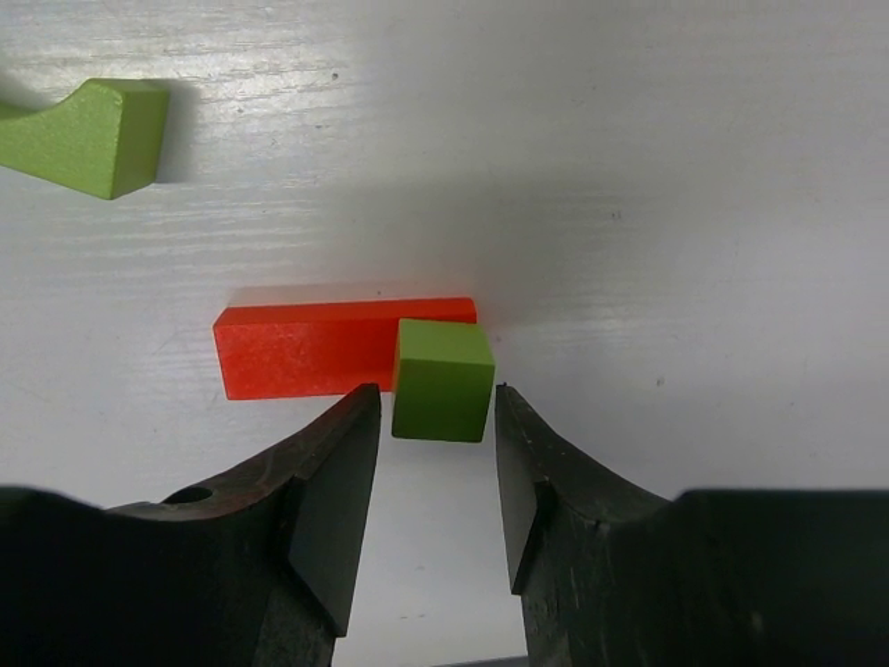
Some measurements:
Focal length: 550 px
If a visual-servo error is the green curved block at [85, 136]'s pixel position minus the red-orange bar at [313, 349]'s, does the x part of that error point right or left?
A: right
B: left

B

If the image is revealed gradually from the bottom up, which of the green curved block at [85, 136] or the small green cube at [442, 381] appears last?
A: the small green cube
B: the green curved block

B

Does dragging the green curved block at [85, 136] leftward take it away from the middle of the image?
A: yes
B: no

A

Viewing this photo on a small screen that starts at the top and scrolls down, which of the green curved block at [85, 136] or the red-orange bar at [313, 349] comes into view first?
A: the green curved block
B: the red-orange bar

A

